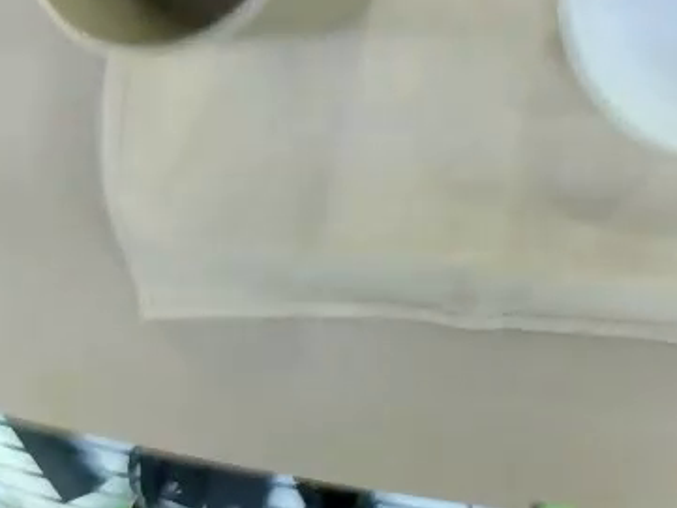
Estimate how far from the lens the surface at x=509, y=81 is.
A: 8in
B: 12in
B
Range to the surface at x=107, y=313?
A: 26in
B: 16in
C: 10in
B
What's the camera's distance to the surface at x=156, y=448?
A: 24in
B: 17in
B
